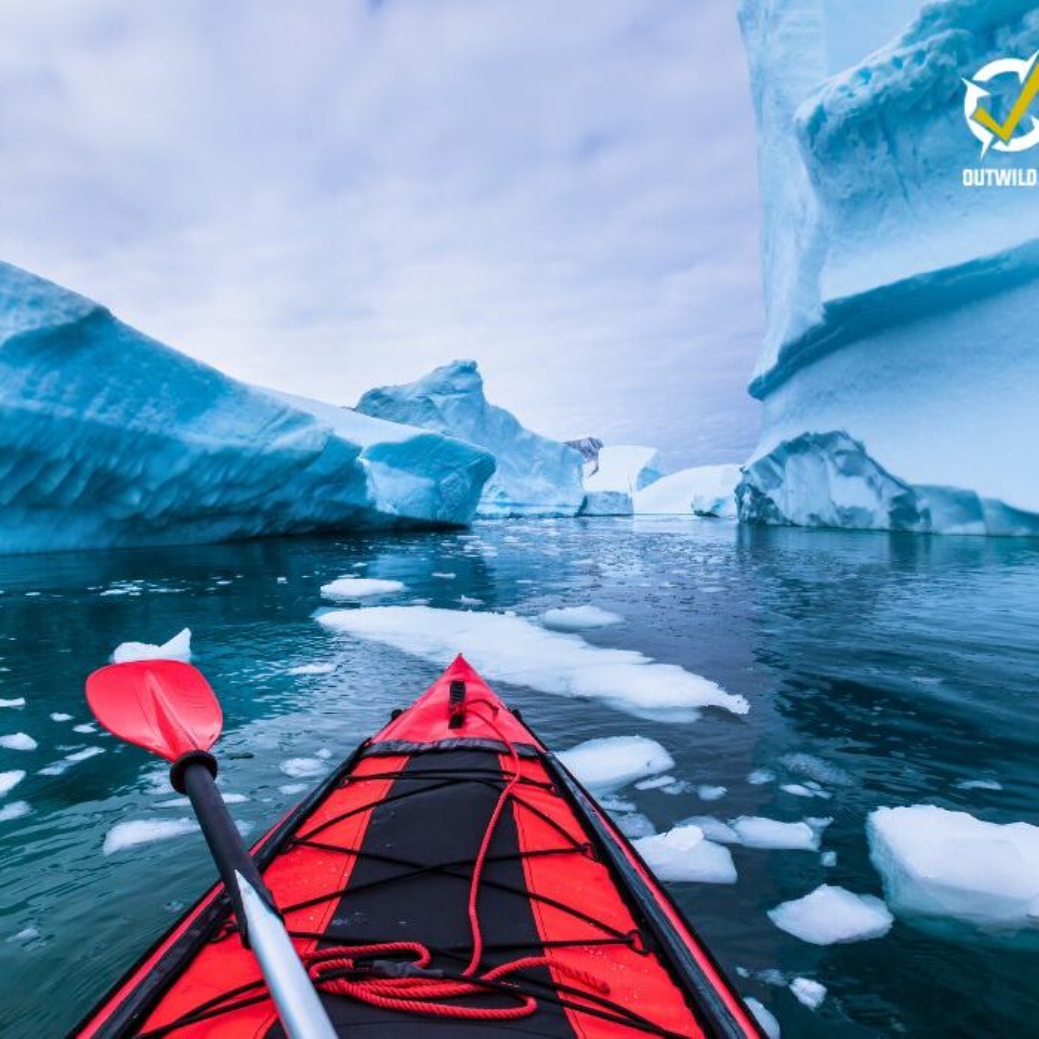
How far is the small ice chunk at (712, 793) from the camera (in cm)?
246.1
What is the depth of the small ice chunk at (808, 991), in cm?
147.5
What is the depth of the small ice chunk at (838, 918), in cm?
173.8
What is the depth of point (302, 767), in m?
2.771
